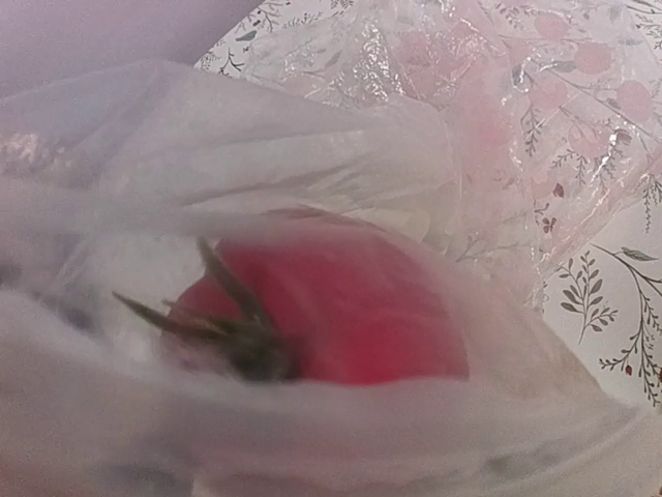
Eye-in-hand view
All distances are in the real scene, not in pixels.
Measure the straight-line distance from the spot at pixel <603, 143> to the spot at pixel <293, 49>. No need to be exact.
About 31cm

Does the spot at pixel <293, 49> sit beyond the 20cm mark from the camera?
Yes

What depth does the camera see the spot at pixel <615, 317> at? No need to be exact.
About 17cm

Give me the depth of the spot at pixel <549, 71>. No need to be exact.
About 22cm

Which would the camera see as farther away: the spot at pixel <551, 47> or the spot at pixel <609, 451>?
The spot at pixel <551, 47>

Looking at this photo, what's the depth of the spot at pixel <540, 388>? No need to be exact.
About 17cm

